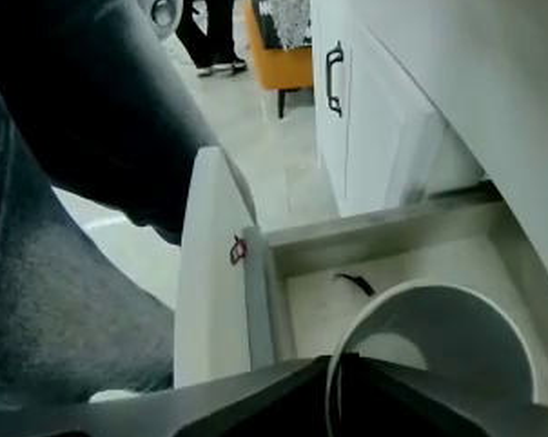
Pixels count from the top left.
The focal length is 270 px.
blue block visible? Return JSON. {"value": false}
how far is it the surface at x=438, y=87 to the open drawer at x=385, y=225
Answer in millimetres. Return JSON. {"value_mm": 108}
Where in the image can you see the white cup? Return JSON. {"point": [459, 330]}
